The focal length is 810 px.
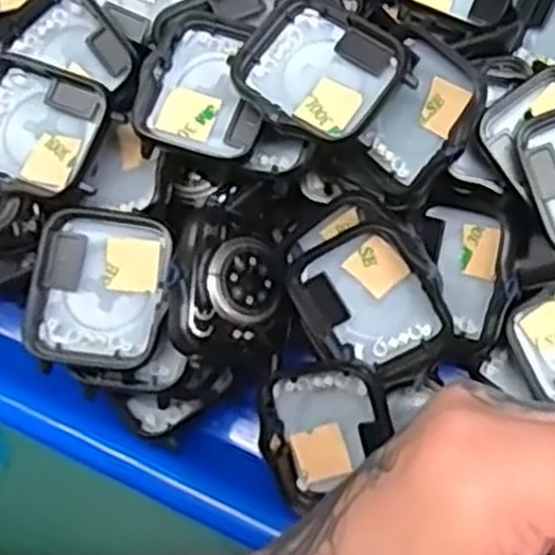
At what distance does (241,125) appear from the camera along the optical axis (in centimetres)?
24.1

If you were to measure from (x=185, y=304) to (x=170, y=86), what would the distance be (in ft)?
0.214

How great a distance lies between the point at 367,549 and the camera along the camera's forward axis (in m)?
0.159

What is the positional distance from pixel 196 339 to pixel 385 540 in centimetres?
9.3

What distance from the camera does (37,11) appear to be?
0.264 m

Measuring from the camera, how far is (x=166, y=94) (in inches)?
9.61

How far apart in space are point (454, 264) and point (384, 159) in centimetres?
4.0

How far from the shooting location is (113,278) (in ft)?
0.822

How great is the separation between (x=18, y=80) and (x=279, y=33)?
0.082 m

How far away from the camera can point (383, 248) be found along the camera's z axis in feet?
0.764

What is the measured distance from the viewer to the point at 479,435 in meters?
0.152

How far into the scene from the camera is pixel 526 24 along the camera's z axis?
0.266m

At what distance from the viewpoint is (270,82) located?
0.765 feet

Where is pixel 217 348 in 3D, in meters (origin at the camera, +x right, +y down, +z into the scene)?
(-0.016, 0.019, 0.239)

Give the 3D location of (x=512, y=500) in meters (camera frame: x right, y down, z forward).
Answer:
(0.042, 0.039, 0.145)

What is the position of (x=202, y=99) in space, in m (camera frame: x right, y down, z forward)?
(-0.022, -0.054, 0.245)
